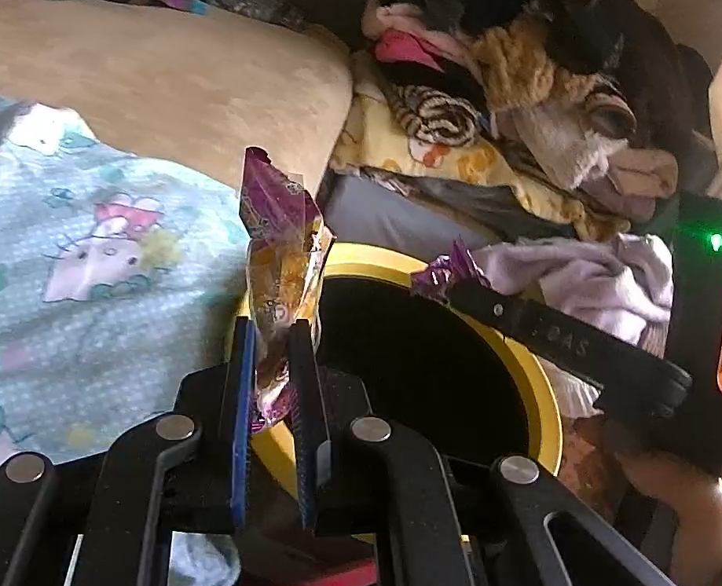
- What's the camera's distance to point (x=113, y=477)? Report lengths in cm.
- Point (x=113, y=477) sits about 6.2 cm away.
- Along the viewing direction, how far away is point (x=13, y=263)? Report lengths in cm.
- 25.7 cm.
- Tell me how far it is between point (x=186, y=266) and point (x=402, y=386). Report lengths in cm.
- It's about 26.1 cm.
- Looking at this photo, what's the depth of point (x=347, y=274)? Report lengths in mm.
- Around 418 mm.
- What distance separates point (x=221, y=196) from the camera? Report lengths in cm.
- About 44.0 cm from the camera.
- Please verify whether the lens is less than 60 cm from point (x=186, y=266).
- Yes
